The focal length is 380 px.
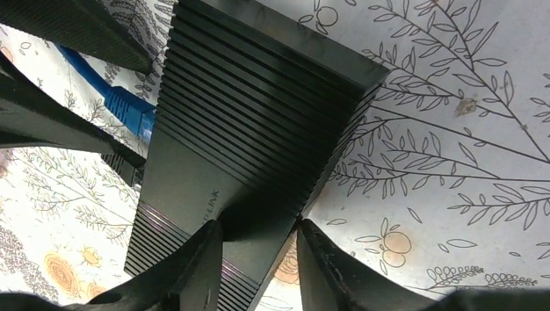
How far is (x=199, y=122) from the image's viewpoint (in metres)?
0.13

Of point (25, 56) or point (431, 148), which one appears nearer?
point (431, 148)

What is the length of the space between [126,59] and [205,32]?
56 millimetres

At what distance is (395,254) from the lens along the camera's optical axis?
14.7cm

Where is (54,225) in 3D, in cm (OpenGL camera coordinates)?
(-15.5, -4.9, -25.8)

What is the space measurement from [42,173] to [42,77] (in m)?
0.07

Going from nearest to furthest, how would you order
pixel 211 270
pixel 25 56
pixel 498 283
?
1. pixel 211 270
2. pixel 498 283
3. pixel 25 56

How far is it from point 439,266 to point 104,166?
0.17m

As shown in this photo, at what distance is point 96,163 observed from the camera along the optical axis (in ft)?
0.69

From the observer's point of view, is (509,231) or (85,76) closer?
(509,231)

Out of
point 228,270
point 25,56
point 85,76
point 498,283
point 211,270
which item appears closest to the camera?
point 211,270

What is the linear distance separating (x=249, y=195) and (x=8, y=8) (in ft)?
0.39

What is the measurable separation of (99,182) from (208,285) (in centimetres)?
14.2

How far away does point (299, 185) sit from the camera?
124 millimetres

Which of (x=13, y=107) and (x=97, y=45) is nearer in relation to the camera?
(x=13, y=107)

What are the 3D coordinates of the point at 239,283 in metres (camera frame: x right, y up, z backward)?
(-0.015, -0.053, -0.154)

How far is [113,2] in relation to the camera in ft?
0.54

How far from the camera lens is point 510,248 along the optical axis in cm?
12.7

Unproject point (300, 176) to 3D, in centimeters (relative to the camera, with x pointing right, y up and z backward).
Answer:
(0.8, -0.7, -12.2)

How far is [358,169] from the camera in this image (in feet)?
0.46

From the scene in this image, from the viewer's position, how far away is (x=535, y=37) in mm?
105

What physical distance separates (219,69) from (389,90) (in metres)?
0.06

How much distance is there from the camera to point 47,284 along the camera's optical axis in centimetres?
30.0
